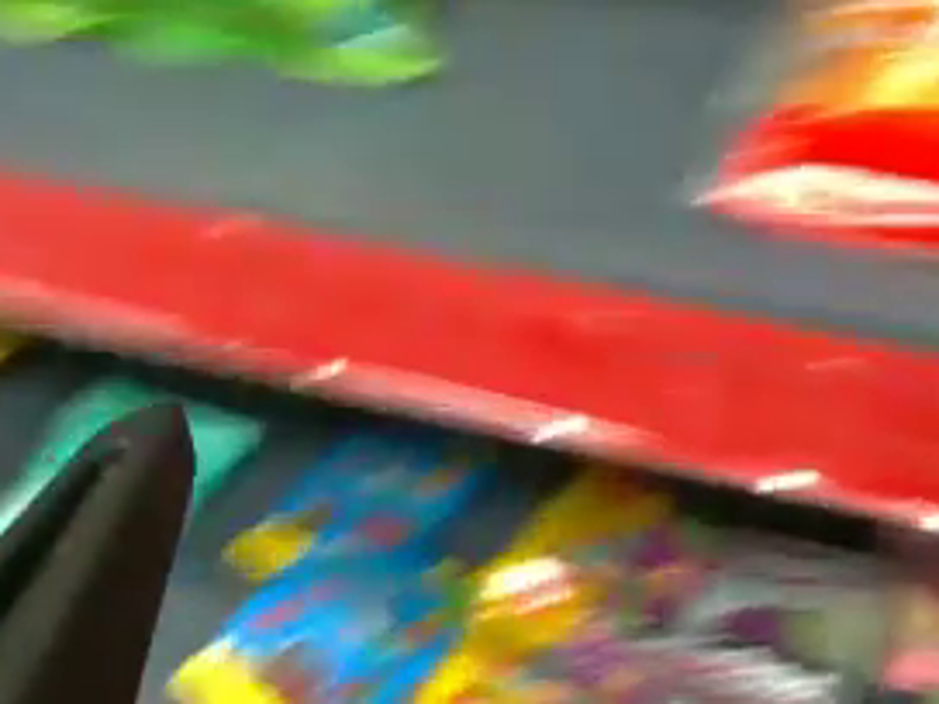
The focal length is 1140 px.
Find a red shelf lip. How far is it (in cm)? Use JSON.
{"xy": [902, 436], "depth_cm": 26.0}
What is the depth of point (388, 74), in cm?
34.4
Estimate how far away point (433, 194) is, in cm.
30.6
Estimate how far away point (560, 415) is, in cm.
28.7
